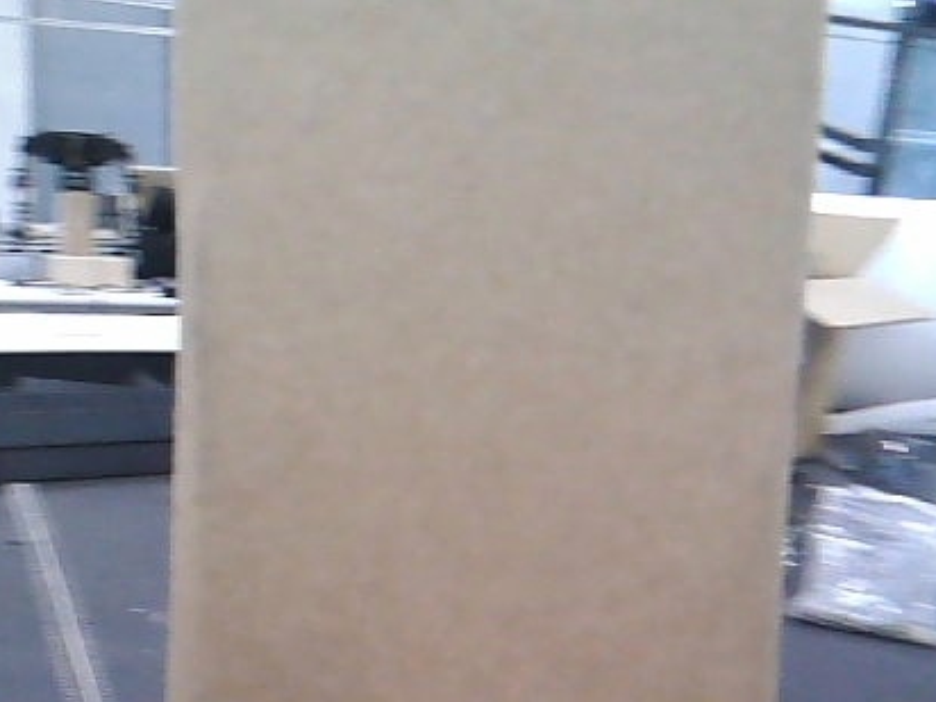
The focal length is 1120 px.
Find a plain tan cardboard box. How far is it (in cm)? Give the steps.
Pixel: (496, 235)
Endpoints: (176, 538), (778, 546)
Size in the image = √((778 − 176)² + (546 − 538)²) = 602 px
Real size ≈ 4.7 cm
Distance from the camera = focal length × real size ÷ size in the image = 1120 × 4.7 ÷ 602 = 8.7 cm
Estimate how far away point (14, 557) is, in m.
1.03
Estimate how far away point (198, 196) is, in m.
0.08
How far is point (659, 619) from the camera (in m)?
0.09
